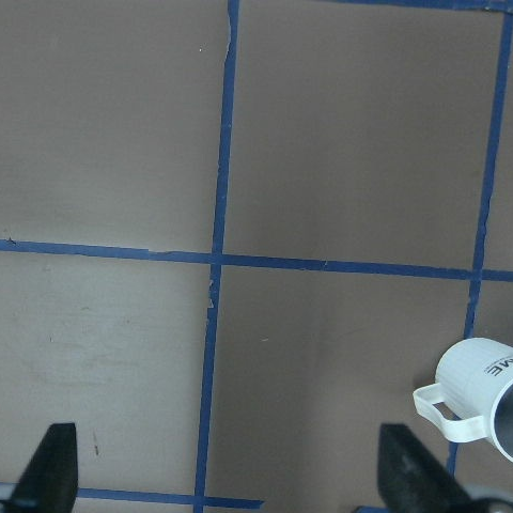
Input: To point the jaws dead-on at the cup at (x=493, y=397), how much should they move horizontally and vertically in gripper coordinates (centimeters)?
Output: Move 21.9 cm right and 7.1 cm down.
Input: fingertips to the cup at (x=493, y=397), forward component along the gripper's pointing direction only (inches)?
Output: Roughly 8.2 in ahead of the tips.
